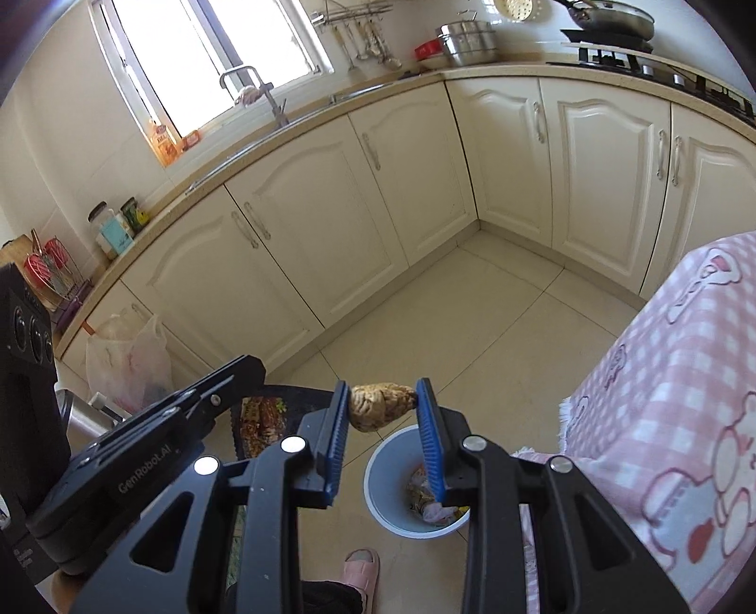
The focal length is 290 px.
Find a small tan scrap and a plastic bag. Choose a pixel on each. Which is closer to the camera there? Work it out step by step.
Small tan scrap: at (376, 405), depth ≈ 10.7 cm
Plastic bag: at (132, 365), depth ≈ 60.6 cm
Depths: 10.7 < 60.6
Closer to the camera: small tan scrap
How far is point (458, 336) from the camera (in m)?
1.000
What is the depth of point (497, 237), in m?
1.264
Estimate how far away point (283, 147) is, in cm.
69.9
